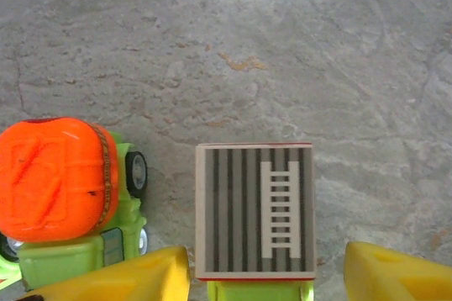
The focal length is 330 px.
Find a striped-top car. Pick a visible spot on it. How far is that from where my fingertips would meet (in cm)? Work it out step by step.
Where the fingertips would meet: pixel (266, 260), depth ≈ 9.3 cm
Striped-top car: pixel (255, 254), depth ≈ 6.8 cm
Forward = object depth - fingertip depth = 6.8 - 9.3 = -2.5 cm
Right of the fingertips ≈ -0.3 cm
Down from the fingertips ≈ -1.1 cm
Total distance = sqrt(forward^2 + right^2 + down^2) = sqrt((-2.5)^2 + (-0.3)^2 + (-1.1)^2) = 2.7 cm
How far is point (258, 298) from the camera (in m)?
0.075
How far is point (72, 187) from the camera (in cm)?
7.4
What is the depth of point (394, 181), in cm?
10.4
